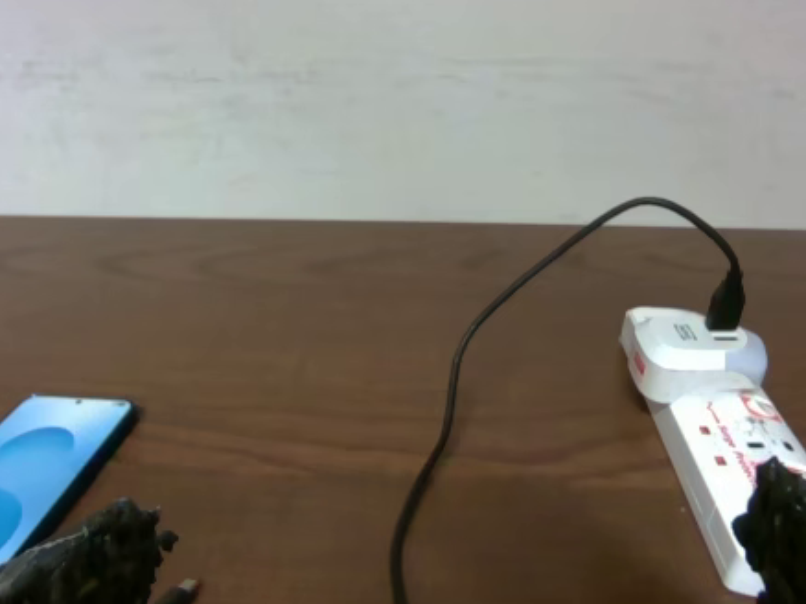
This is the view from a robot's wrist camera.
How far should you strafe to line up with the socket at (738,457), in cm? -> Around 15.5 cm right.
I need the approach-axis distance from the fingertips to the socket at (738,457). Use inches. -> Approx. 6.8 in.
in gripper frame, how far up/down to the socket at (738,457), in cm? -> Go 11.4 cm down.
